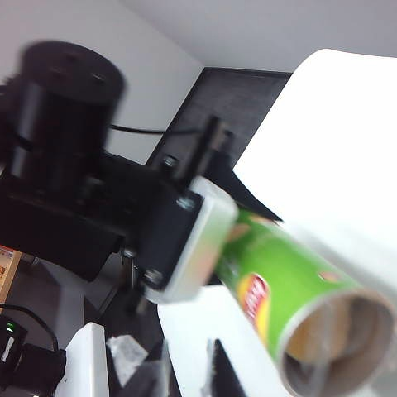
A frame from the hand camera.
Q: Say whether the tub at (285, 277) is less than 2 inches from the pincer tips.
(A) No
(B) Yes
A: (A)
